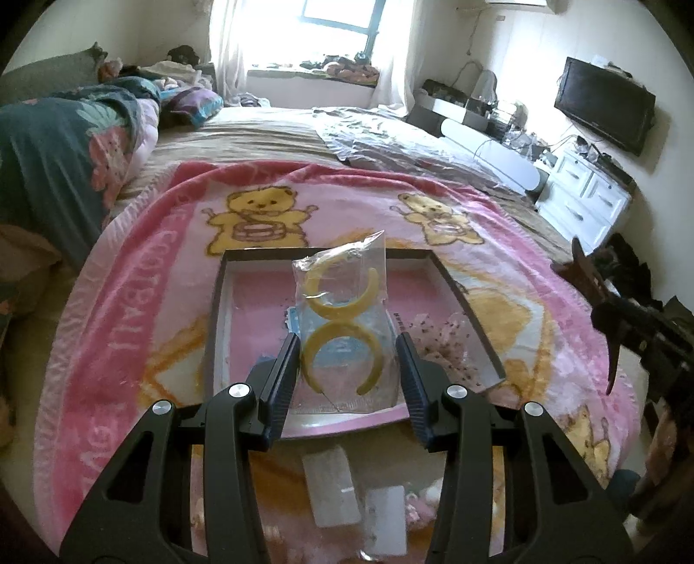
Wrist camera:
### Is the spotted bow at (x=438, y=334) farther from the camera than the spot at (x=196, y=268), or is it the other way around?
The spot at (x=196, y=268).

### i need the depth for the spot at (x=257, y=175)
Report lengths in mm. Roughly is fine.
531 mm.

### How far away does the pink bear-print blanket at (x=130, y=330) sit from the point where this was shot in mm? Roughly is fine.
237 mm.

